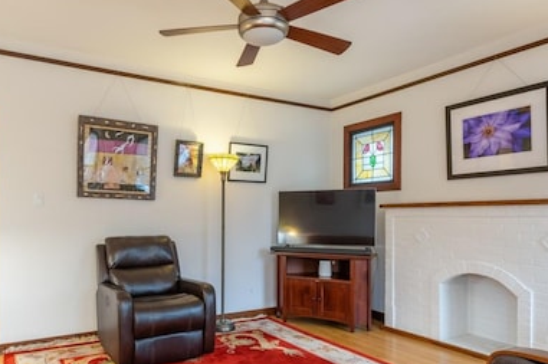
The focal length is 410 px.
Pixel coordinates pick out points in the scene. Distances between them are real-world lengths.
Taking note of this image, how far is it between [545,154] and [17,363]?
4.46 metres

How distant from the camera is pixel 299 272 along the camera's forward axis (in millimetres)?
4752

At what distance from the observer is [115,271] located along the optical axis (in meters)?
3.35

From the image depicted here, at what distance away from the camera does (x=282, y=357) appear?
3274mm

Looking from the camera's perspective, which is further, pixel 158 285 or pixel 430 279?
pixel 430 279

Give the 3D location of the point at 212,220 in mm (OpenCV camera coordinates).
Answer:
(-694, 436, 4450)

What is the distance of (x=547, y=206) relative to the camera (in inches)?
134

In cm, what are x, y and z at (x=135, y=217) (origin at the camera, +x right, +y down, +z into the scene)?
(-139, 36, 395)

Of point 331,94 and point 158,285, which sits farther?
point 331,94

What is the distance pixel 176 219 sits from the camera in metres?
4.21

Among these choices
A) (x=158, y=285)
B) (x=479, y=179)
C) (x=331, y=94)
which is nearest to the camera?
(x=158, y=285)

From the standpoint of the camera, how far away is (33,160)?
343cm

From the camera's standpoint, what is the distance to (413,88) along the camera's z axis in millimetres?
4665

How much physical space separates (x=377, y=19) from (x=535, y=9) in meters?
1.09

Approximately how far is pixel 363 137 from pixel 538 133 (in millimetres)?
1865

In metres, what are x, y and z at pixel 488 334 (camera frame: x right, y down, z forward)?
(1.96, 1.44, 3.99)

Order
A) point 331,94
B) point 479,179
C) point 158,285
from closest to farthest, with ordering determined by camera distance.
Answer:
point 158,285, point 479,179, point 331,94

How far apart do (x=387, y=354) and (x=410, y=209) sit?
4.81 ft

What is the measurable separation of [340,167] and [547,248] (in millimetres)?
2445

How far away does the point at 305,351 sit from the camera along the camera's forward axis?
11.3 feet

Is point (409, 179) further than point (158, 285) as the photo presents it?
Yes

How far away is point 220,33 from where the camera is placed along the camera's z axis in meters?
3.39

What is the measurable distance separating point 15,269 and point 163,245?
1.31 metres
